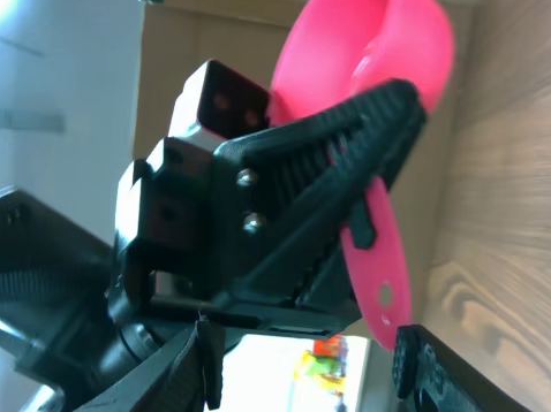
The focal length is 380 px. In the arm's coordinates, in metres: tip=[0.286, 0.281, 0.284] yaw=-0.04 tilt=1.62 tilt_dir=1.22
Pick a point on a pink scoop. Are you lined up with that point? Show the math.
Pink scoop: pixel (398, 42)
Where the gripper would land if lowered straight down: right of the picture
Error right in the picture ≈ 0.095 m, ignoring height (the point only appears left of the landing spot because of the viewpoint)
Error up in the picture ≈ 0.057 m
Picture right, in the arm's axes = (cos(yaw), sin(yaw)) = (cos(-0.04), sin(-0.04)) = (0.999, -0.040)
Picture up, in the arm's axes = (-sin(yaw), cos(yaw)) = (0.040, 0.999)
Move = error right * picture right + error up * picture up = 0.095 * (0.999, -0.040) + 0.057 * (0.040, 0.999) = (0.097, 0.053) m
Target = tip + move = (0.286, 0.281) + (0.097, 0.053) = (0.383, 0.334) m
Length of the move = sqrt(0.097^2 + 0.053^2) = 0.111 m
Lined up (within 0.02 m)? 0.111 >= 0.02, so no
